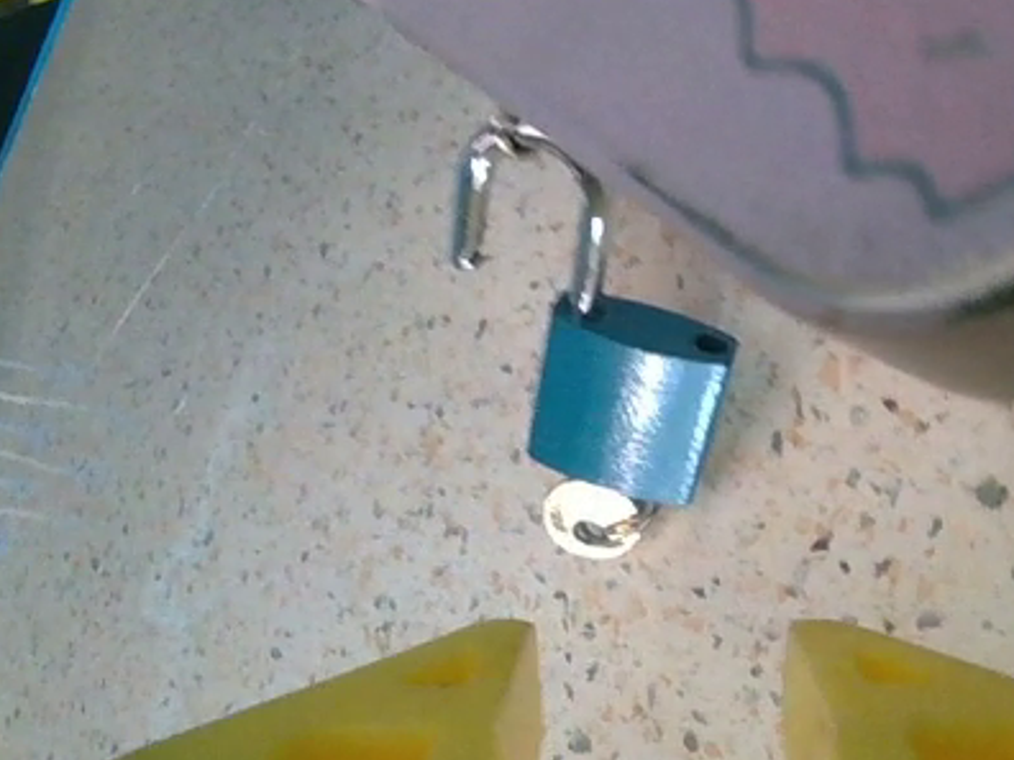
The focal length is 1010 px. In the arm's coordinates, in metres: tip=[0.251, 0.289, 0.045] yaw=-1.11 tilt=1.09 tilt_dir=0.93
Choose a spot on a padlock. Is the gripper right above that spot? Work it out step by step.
Padlock: pixel (633, 395)
Going straight down, the gripper lands at: (862, 694)
Gap right in the picture ≈ -0.017 m
Gap up in the picture ≈ 0.035 m
Picture right, in the arm's axes = (cos(yaw), sin(yaw)) = (cos(-1.11), sin(-1.11)) = (0.445, -0.896)
Picture up, in the arm's axes = (-sin(yaw), cos(yaw)) = (0.896, 0.445)
Move = gap right × picture right + gap up × picture up = -0.017 × (0.445, -0.896) + 0.035 × (0.896, 0.445) = (0.024, 0.031) m
Goal = tip + move = (0.251, 0.289) + (0.024, 0.031) = (0.275, 0.320) m
Length of the move = √(0.024² + 0.031²) = 0.039 m
Lined up (within 0.02 m)? 0.039 ≥ 0.02, so no
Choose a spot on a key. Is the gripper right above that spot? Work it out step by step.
Key: pixel (590, 523)
Going straight down, the gripper lands at: (862, 694)
Gap right in the picture ≈ -0.043 m
Gap up in the picture ≈ 0.027 m
Picture right, in the arm's axes = (cos(yaw), sin(yaw)) = (cos(-1.11), sin(-1.11)) = (0.445, -0.896)
Picture up, in the arm's axes = (-sin(yaw), cos(yaw)) = (0.896, 0.445)
Move = gap right × picture right + gap up × picture up = -0.043 × (0.445, -0.896) + 0.027 × (0.896, 0.445) = (0.005, 0.051) m
Goal = tip + move = (0.251, 0.289) + (0.005, 0.051) = (0.256, 0.340) m
Length of the move = √(0.005² + 0.051²) = 0.051 m
Lined up (within 0.02 m)? 0.051 ≥ 0.02, so no
